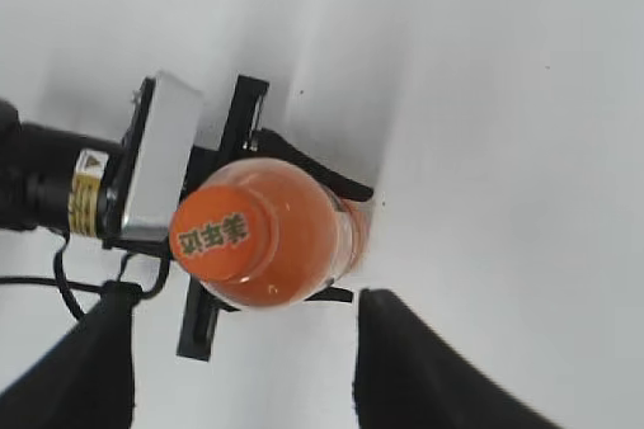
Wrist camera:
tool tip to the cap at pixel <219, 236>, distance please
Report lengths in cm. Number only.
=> 7.0
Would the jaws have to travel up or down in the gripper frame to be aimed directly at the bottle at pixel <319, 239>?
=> down
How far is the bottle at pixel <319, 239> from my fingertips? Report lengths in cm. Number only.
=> 10.5
